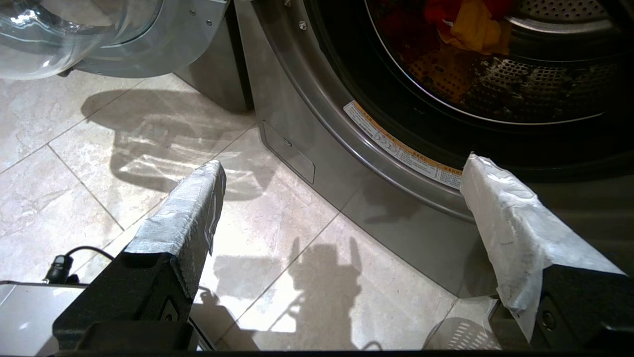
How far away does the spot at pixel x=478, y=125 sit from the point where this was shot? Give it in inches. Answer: 18.7 inches
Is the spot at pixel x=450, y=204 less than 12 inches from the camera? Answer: No
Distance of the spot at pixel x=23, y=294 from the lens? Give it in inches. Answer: 17.8 inches
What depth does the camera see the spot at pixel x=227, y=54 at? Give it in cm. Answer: 70.1 centimetres
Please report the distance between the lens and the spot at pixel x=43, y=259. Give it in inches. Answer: 28.1 inches
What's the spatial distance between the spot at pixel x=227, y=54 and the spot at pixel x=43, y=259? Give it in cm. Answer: 61.9 centimetres
